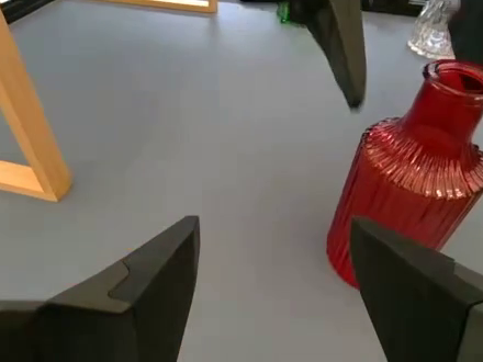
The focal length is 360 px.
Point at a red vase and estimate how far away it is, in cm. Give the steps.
Position in the image: (413, 181)
Endpoints: (363, 135), (466, 213)
Apparent span = sqrt((466 - 363)^2 + (213 - 135)^2) = 129 px
Real span: about 5.5 cm
Depth = focal length * real span / apparent span = 360 * 5.5 / 129 = 15.3 cm
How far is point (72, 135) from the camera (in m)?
0.30
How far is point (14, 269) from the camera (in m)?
0.21
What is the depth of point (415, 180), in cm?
14.9
